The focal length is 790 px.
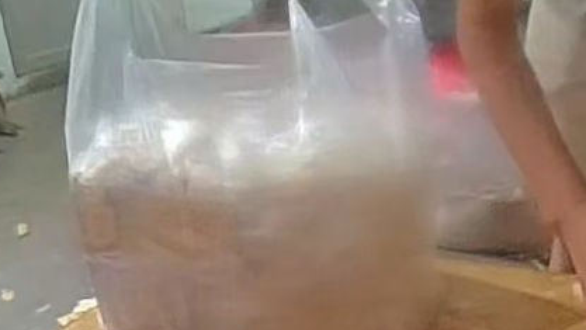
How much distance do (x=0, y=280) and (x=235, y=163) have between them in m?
1.55

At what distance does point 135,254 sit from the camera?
40.08 inches

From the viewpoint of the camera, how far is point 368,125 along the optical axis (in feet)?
3.07

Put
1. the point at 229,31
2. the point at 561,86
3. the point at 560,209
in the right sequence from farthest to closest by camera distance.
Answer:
1. the point at 561,86
2. the point at 229,31
3. the point at 560,209

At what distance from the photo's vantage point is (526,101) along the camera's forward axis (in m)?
0.88

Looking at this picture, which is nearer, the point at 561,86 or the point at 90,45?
the point at 90,45

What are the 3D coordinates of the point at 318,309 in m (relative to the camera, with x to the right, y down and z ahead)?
(0.030, 0.176, 0.949)

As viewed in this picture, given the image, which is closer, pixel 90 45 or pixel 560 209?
pixel 560 209

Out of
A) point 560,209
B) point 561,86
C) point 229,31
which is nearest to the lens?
point 560,209

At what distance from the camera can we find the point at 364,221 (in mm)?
937

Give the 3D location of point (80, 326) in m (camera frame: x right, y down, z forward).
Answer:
(-0.303, 0.230, 1.104)

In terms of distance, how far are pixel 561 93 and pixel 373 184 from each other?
1.067 ft

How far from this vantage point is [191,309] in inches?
40.00

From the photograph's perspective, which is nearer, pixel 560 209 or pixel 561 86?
pixel 560 209

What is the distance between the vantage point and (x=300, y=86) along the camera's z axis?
923 millimetres

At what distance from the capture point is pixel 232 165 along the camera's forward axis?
3.054 feet

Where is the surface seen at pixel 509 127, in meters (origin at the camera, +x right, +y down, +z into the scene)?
(0.236, -0.041, 0.881)

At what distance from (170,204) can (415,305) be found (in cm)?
32.7

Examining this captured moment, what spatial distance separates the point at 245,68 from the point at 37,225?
159.9 cm

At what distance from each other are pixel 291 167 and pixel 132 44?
238 mm

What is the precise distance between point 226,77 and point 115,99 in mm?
149

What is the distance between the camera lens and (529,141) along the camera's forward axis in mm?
865

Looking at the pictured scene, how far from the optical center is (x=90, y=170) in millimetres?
994
